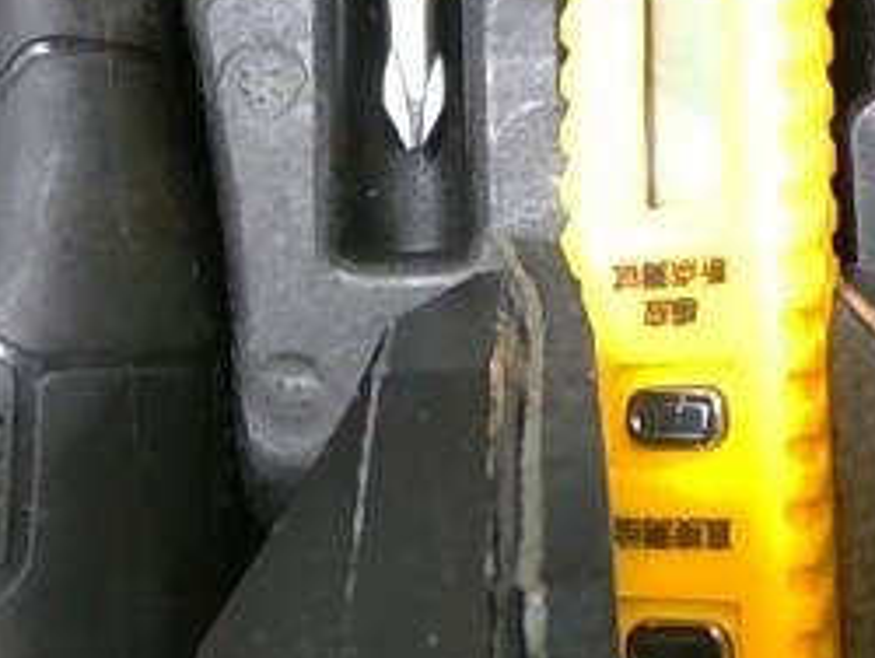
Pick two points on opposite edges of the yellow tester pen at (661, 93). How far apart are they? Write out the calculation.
Physical size ≈ 1.9 cm
Endpoints: (566, 96), (831, 89)
Size in pixels = √((831 - 566)² + (96 - 89)²) = 265 px
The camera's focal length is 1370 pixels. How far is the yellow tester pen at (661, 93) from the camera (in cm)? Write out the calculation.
Depth = focal length · physical size / size in pixels = 1370 · 1.9 / 265 = 9.8 cm
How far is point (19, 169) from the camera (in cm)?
9.9
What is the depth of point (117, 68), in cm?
10.3
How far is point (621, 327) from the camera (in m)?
0.093
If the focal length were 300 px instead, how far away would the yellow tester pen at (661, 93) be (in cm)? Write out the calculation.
Depth = focal length · physical size / size in pixels = 300 · 1.9 / 265 = 2.2 cm
